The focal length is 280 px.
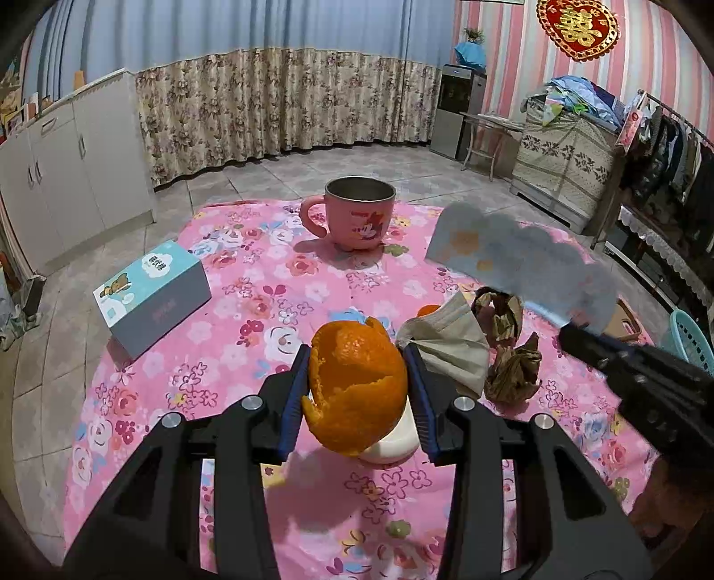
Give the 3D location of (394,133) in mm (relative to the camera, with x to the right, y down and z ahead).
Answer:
(393, -1557, 2541)

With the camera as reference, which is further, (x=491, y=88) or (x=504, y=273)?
(x=491, y=88)

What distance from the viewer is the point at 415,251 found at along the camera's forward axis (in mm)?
329

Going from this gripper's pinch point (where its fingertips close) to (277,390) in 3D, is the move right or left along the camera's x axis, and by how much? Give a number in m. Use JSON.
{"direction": "left", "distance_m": 0.025}

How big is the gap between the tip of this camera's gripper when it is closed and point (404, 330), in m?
0.086

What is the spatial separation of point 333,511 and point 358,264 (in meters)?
0.242

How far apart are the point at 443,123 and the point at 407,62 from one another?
75.3 centimetres

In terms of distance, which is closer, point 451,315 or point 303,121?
point 451,315

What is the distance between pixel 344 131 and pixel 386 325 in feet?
8.273

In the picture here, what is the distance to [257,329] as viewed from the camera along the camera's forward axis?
228 mm

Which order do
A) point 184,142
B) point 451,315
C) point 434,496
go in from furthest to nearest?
point 184,142, point 451,315, point 434,496

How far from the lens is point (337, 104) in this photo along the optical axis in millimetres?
2072

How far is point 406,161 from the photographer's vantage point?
2212 mm

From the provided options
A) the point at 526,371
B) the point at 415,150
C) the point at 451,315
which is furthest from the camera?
the point at 415,150

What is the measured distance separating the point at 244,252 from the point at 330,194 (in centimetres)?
12.4

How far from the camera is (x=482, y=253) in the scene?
0.587 feet

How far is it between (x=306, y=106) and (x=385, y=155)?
2.753 ft

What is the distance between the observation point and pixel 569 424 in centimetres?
16.0

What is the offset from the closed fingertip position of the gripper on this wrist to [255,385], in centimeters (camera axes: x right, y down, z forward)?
(-7.6, 4.1, 5.8)

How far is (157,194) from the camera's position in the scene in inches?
60.29

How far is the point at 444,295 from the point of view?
277 mm

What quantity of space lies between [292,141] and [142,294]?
2.310m

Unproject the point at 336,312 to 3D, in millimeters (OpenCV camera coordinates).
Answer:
(-18, 26, 251)

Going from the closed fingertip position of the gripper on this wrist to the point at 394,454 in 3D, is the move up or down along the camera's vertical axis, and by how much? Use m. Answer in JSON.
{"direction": "down", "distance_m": 0.072}

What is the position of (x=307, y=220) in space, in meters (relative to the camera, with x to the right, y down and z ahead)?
(-0.056, -0.072, 0.306)

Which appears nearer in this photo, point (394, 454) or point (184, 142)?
point (394, 454)

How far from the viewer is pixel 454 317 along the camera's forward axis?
0.734 ft
